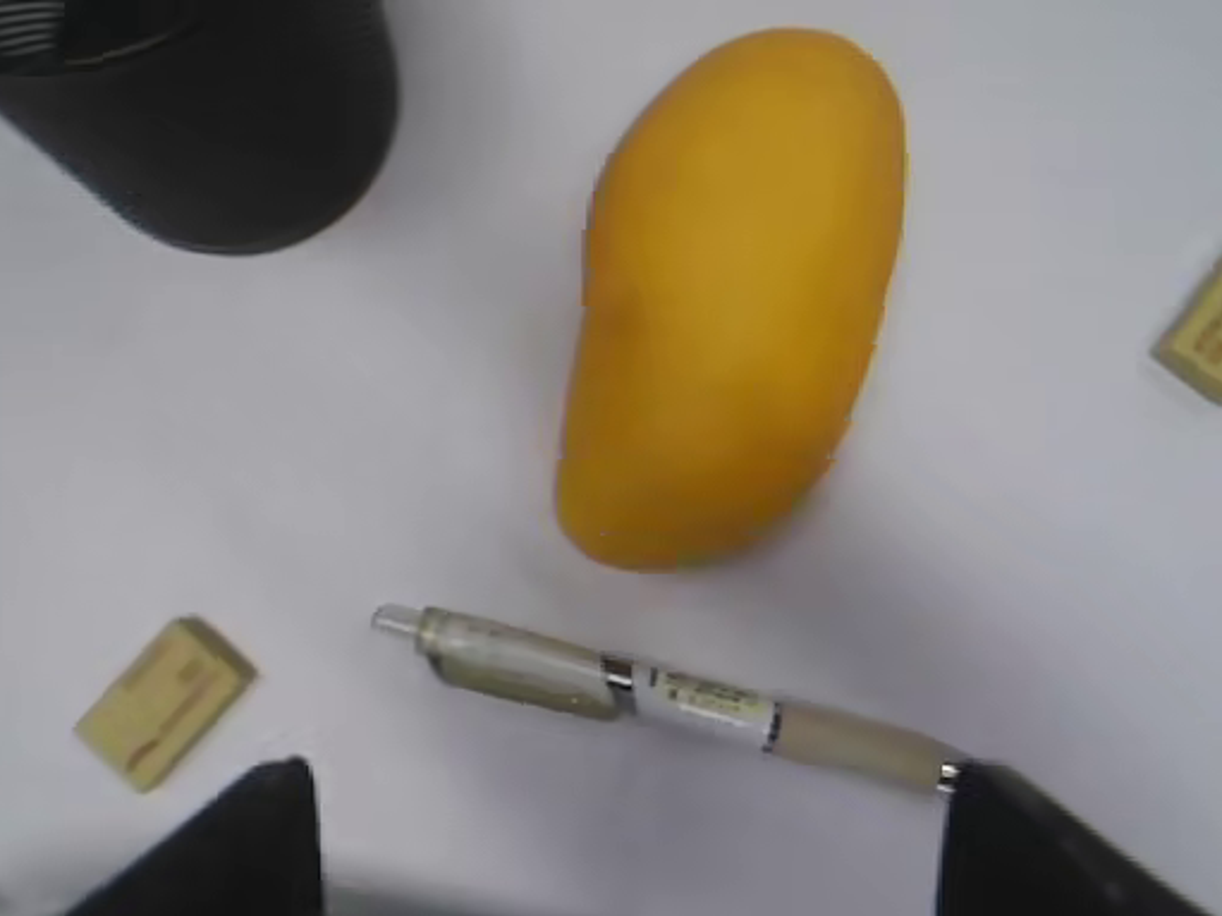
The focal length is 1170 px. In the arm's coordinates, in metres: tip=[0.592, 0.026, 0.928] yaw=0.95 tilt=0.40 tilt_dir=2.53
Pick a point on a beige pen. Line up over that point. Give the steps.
Beige pen: at (661, 694)
Going straight down, the gripper lands at: (616, 695)
Offset right in the picture ≈ 0.010 m
Offset up in the picture ≈ 0.000 m
Picture right, in the arm's axes = (cos(yaw), sin(yaw)) = (cos(0.95), sin(0.95)) = (0.582, 0.813)
Picture up, in the arm's axes = (-sin(yaw), cos(yaw)) = (-0.813, 0.582)
Move = offset right × picture right + offset up × picture up = 0.010 × (0.582, 0.813) + 0.000 × (-0.813, 0.582) = (0.006, 0.008) m
Target = tip + move = (0.592, 0.026) + (0.006, 0.008) = (0.598, 0.034) m
Distance to move = √(0.006² + 0.008²) = 0.010 m
Lined up before the move (within 0.02 m)? 0.010 < 0.02, so yes
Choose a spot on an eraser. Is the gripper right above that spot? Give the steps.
Eraser: at (166, 699)
Going straight down, the gripper lands at: (616, 695)
Offset right in the picture ≈ -0.097 m
Offset up in the picture ≈ 0.000 m
Picture right, in the arm's axes = (cos(yaw), sin(yaw)) = (cos(0.95), sin(0.95)) = (0.582, 0.813)
Picture up, in the arm's axes = (-sin(yaw), cos(yaw)) = (-0.813, 0.582)
Move = offset right × picture right + offset up × picture up = -0.097 × (0.582, 0.813) + 0.000 × (-0.813, 0.582) = (-0.056, -0.079) m
Target = tip + move = (0.592, 0.026) + (-0.056, -0.079) = (0.536, -0.053) m
Distance to move = √((-0.056)² + (-0.079)²) = 0.097 m
Lined up (within 0.02 m)? 0.097 ≥ 0.02, so no
